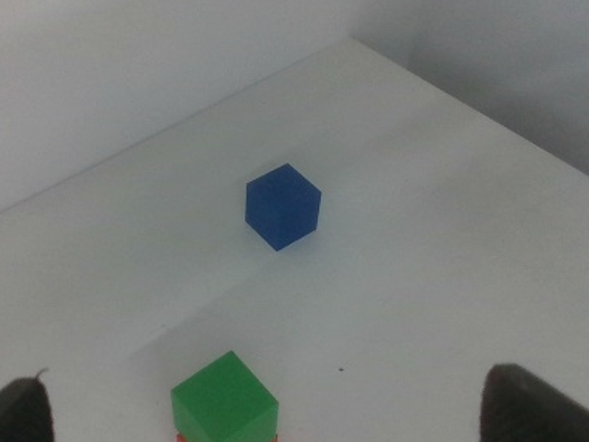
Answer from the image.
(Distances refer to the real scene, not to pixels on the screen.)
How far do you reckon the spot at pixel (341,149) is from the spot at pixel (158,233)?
0.218m

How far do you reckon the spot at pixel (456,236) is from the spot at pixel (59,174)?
0.397m

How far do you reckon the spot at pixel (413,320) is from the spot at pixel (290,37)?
0.390m

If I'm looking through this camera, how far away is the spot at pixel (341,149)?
0.751m

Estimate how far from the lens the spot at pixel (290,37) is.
0.833m

